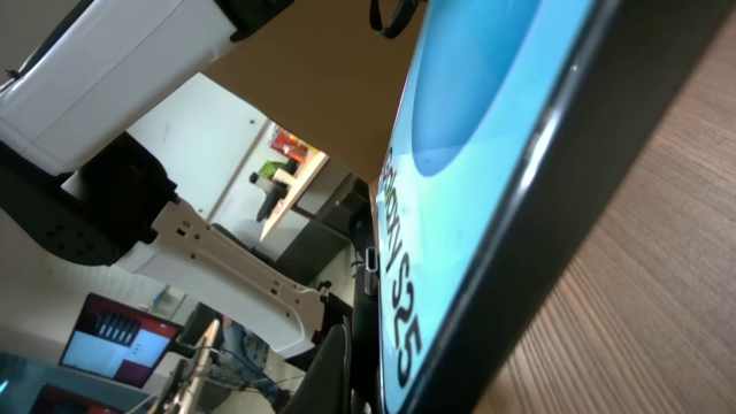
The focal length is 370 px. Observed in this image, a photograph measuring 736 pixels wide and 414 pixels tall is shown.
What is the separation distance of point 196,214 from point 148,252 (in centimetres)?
5.4

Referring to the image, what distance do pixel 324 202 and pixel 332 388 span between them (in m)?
2.525

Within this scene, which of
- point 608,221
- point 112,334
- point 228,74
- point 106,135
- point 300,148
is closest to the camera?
point 106,135

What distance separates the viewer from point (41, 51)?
0.212 meters

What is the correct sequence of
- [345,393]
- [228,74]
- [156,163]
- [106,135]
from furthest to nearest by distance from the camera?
[228,74] > [156,163] > [106,135] > [345,393]

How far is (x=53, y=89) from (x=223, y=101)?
87.35 inches

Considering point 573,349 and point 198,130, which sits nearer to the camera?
point 573,349

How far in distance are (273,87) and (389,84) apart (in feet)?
0.813

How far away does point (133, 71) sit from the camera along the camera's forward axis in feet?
0.689

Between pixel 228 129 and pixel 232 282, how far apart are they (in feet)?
7.188

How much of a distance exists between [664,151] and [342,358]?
1.295 feet

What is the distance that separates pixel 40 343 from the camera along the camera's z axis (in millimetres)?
2770

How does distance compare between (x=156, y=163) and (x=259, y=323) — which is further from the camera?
(x=259, y=323)

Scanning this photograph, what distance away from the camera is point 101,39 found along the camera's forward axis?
0.199 m

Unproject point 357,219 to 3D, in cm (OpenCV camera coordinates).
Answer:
(-4.8, 8.8, 251.4)

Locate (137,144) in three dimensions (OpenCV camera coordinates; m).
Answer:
(-0.190, -0.052, 0.309)

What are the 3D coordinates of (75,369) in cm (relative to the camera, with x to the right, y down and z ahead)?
(-106.1, 60.2, 135.5)

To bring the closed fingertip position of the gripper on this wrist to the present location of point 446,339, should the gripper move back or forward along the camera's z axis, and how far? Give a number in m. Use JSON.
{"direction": "back", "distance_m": 0.061}

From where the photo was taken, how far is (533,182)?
2.9cm

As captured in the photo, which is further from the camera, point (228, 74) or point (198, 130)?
point (198, 130)

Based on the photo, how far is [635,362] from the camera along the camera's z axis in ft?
0.913

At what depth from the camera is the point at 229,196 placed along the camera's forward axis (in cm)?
253.1

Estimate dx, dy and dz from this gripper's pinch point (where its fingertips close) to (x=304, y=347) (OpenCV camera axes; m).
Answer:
(-0.062, 0.112, 0.289)

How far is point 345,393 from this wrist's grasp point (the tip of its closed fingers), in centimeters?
3.3

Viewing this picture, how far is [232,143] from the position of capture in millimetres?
2375

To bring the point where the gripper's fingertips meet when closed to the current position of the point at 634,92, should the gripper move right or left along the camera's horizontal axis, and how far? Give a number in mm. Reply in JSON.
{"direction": "right", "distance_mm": 20}

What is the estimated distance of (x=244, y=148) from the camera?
7.886 ft
